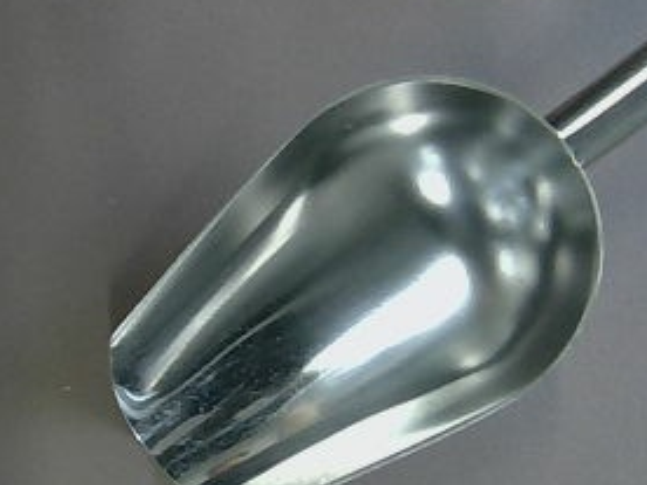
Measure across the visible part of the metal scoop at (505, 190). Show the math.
True span ≈ 7.7 cm
Edge pixels: (398, 83), (597, 282)
Span in pixels = sqrt((597 - 398)^2 + (282 - 83)^2) = 281 px
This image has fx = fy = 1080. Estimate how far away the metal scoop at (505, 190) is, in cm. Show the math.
Depth = focal length * true span / span in pixels = 1080 * 7.7 / 281 = 29.6 cm
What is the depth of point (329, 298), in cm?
31.2
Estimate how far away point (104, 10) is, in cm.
34.0
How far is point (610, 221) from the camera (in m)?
0.34
